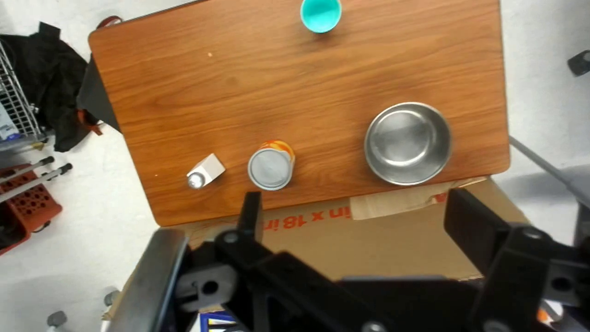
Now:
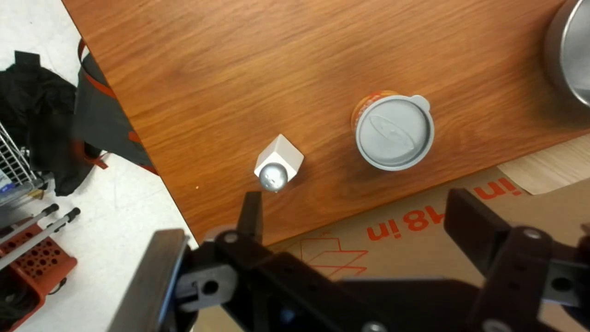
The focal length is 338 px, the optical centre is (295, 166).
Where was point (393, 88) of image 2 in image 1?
[284, 140]
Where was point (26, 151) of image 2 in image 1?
[35, 108]
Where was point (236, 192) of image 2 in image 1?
[180, 183]
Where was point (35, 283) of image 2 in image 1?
[24, 220]
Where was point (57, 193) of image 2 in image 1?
[55, 149]
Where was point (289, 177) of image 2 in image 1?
[206, 182]
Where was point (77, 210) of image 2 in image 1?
[70, 165]
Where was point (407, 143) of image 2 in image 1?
[278, 176]
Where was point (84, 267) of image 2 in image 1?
[67, 215]
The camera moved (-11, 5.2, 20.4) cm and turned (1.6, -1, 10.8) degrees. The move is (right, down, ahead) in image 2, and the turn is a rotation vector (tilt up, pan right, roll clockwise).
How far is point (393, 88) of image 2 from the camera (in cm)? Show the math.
In image 1: (284, 140)
Lens distortion: small
Without the rotation = (284, 140) rotated by (-1.6, 1, -10.8) degrees = (286, 151)
Parallax in x = 286 − 393 = -107 px
Pixels from centre = 286 − 295 = -9 px
Depth = (focal length × move right − pixels from centre × move ahead) ÷ parallax = (338 × (-11) − (-9) × 20.4) ÷ (-107) = (-3718 − (-183.6)) ÷ (-107) = -3534.4 ÷ (-107) = 33.0 cm
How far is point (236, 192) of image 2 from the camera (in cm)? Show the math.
In image 1: (180, 183)
Lens distortion: small
Without the rotation = (180, 183) rotated by (-1.6, 1, -10.8) degrees = (192, 213)
Parallax in x = 192 − 236 = -44 px
Pixels from centre = 192 − 295 = -103 px
Depth = (focal length × move right − pixels from centre × move ahead) ÷ parallax = (338 × (-11) − (-103) × 20.4) ÷ (-44) = (-3718 − (-2101.2)) ÷ (-44) = -1616.8 ÷ (-44) = 36.7 cm
